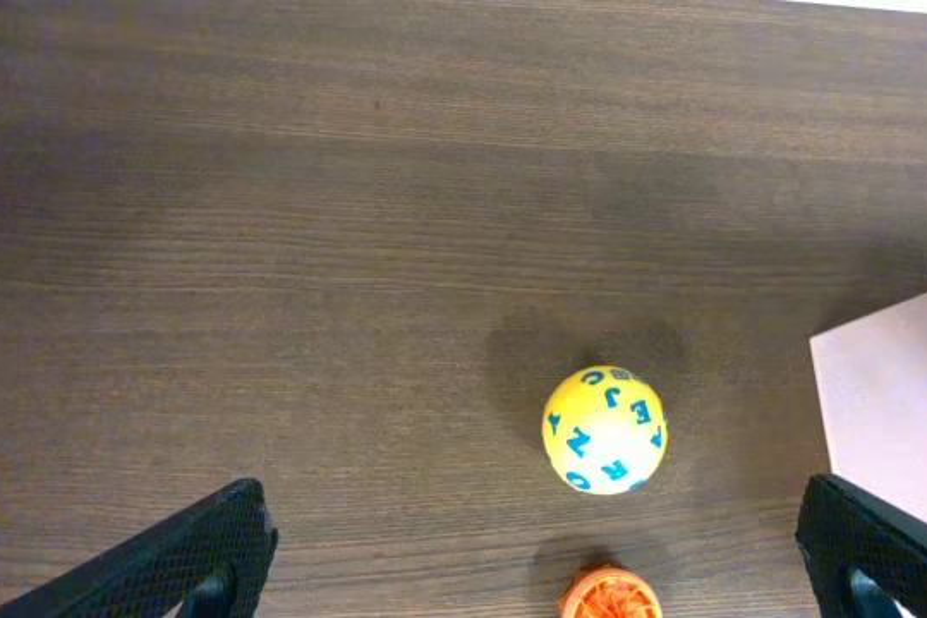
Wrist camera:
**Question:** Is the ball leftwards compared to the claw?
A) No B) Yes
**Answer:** A

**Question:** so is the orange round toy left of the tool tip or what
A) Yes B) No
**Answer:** B

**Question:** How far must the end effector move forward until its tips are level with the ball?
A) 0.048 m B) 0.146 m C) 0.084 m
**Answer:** B

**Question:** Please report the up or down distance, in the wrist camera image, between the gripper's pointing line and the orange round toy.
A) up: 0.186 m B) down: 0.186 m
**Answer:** B

